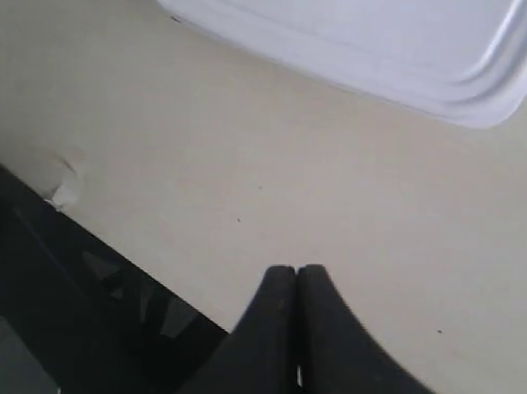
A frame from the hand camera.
end effector tip to the container at <376, 2> distance:
12.9 centimeters
